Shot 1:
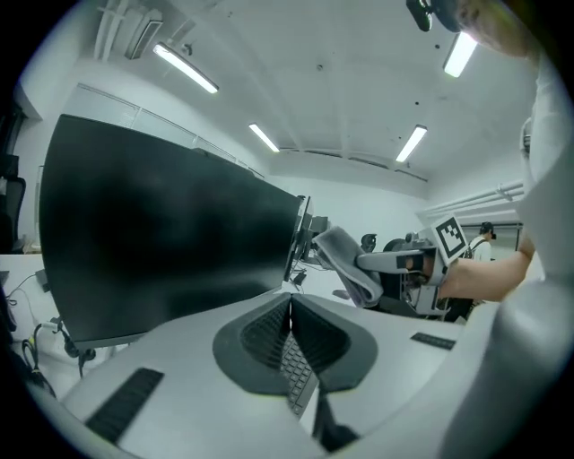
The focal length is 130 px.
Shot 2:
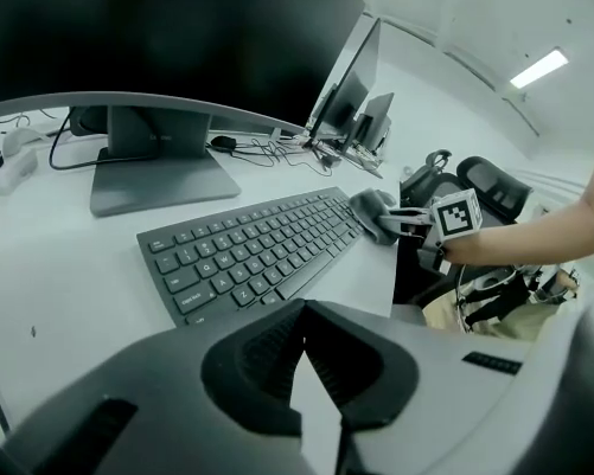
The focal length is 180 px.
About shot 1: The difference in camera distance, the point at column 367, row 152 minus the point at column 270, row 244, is 2.9 meters.
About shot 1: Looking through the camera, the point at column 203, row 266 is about 0.2 meters away.
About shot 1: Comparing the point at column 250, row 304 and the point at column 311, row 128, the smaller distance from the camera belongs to the point at column 250, row 304.
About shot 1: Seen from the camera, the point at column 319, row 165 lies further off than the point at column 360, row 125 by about 1.6 meters.
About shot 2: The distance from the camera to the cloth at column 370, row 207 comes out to 0.4 meters.
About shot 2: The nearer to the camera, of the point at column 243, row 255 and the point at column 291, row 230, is the point at column 243, row 255.
